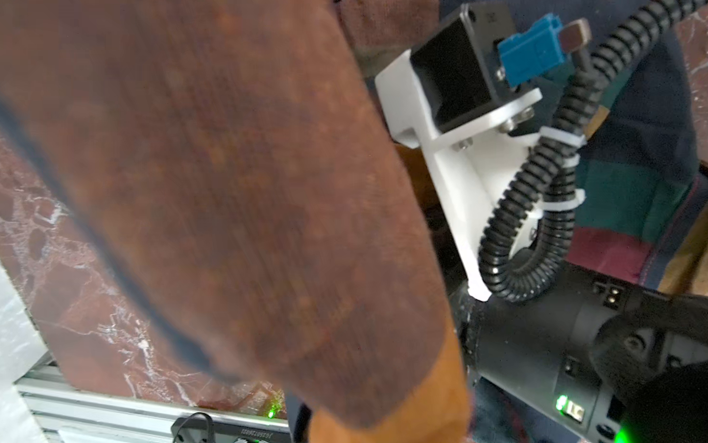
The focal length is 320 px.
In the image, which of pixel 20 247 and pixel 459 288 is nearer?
pixel 459 288

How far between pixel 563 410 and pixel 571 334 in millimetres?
25

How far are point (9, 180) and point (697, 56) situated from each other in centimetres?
47.8

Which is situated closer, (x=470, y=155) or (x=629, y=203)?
(x=470, y=155)

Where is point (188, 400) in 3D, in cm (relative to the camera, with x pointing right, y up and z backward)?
(-16.8, -17.2, -35.3)

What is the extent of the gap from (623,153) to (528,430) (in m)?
0.180

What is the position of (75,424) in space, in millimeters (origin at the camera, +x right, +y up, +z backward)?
(-336, -230, -428)

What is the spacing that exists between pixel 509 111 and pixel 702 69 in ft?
0.428

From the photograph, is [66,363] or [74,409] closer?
[66,363]

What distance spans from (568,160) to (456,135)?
35mm

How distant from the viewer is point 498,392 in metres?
0.212

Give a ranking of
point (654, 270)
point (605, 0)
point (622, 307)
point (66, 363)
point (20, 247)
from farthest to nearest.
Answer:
point (66, 363)
point (20, 247)
point (654, 270)
point (605, 0)
point (622, 307)

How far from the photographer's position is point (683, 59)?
0.133 m

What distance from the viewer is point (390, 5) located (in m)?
0.159

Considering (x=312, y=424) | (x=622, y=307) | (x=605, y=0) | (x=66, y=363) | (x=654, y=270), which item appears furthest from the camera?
(x=66, y=363)

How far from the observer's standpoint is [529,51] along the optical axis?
3.66 inches

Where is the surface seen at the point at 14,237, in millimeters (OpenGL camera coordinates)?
(-306, -13, -320)

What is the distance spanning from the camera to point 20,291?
35.1 cm

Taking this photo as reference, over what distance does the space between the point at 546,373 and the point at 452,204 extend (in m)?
0.065

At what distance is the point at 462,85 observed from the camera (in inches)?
4.03

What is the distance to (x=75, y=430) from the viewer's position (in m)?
0.432

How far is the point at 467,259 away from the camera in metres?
0.112

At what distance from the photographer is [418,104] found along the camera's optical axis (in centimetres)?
11.1
